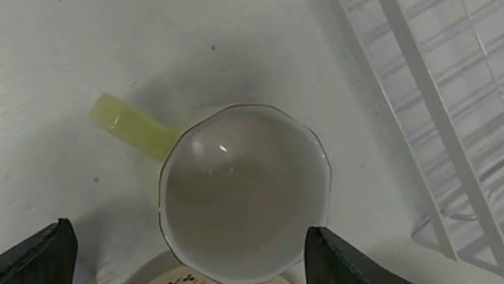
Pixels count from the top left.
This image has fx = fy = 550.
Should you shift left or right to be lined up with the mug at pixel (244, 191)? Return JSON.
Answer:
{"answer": "right"}
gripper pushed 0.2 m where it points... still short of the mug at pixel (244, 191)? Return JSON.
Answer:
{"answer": false}
